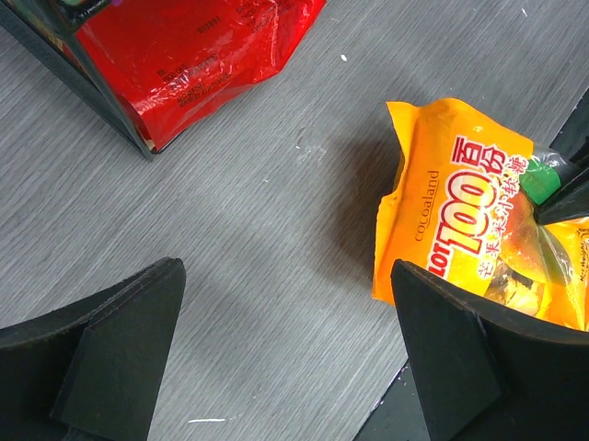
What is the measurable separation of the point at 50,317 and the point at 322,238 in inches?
7.88

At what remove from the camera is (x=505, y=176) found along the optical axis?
204mm

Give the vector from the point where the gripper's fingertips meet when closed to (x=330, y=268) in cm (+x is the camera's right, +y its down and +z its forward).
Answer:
(3.0, 1.6, 12.0)

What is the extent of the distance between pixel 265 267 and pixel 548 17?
1.137 ft

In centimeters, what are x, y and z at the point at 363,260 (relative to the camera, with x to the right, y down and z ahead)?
(5.2, 2.9, 27.6)

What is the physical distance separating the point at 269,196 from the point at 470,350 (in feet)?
0.62

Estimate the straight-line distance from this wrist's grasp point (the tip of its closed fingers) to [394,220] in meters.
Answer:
0.10

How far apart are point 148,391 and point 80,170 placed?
169 mm

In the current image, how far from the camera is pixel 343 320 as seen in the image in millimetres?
271

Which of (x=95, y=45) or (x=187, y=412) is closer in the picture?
(x=95, y=45)

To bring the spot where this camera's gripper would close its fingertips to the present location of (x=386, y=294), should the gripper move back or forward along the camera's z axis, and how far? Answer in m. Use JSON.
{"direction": "forward", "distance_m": 0.068}

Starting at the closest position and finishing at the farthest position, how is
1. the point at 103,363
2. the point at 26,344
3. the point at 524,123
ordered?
the point at 26,344 < the point at 103,363 < the point at 524,123

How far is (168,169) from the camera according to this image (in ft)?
0.79

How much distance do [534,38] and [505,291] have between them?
0.26m

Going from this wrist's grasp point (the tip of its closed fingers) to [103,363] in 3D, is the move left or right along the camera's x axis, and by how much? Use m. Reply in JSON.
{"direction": "left", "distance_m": 0.042}

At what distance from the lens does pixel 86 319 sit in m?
0.08

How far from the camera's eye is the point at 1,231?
214mm

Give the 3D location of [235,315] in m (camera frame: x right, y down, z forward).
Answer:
(-0.042, 0.064, 0.249)

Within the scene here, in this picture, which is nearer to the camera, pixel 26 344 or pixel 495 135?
pixel 26 344

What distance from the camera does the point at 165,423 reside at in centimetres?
23.5

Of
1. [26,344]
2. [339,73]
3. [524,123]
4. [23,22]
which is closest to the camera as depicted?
[26,344]

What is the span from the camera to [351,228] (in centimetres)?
27.4

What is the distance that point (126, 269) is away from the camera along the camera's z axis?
0.23m

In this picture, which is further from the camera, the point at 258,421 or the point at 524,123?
the point at 524,123

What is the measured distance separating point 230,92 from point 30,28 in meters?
0.10

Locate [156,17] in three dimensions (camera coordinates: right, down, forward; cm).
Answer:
(-6.8, -10.0, 17.5)

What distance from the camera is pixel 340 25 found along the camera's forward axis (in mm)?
277
